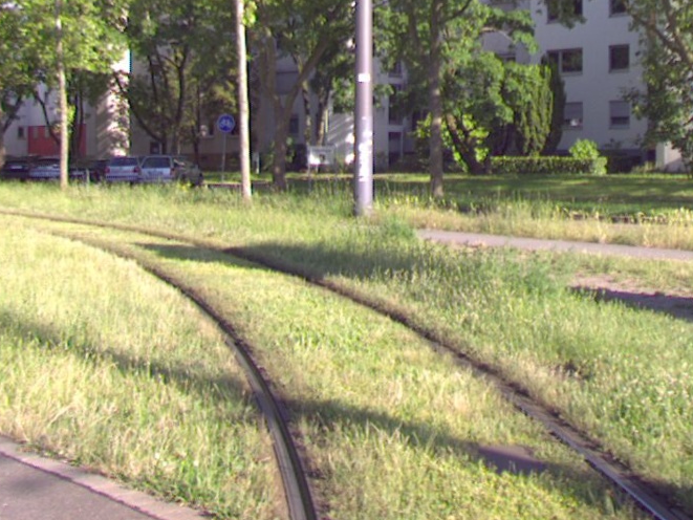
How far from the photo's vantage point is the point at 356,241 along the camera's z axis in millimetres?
12813

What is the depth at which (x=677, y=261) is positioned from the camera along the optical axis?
11477mm

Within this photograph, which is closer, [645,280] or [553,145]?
[645,280]

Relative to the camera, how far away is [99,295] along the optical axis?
31.4 feet

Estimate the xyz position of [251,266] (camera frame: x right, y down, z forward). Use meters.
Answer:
(-1.04, 0.06, 11.79)

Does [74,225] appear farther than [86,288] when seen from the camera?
Yes

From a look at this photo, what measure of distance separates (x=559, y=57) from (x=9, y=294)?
48.1m

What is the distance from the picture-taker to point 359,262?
1168cm

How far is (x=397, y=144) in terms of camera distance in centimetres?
6128

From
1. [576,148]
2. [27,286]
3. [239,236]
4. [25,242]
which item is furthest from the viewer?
[576,148]

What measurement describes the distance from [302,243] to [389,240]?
1.65m

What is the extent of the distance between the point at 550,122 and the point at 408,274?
41.2 m

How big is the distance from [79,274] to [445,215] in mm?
8557

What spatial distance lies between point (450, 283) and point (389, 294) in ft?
1.86

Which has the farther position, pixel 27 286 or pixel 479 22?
pixel 479 22

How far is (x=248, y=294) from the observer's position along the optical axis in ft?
31.3

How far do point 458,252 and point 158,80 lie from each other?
53007 mm

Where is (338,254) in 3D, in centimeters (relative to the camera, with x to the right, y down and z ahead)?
(-8, -8, 1277)

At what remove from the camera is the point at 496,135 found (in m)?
55.2

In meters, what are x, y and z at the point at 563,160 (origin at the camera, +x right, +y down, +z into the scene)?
(10.15, -4.47, 48.14)

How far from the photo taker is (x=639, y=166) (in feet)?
137

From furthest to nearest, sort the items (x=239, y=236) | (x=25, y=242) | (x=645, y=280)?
(x=239, y=236), (x=25, y=242), (x=645, y=280)

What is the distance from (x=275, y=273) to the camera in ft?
36.5
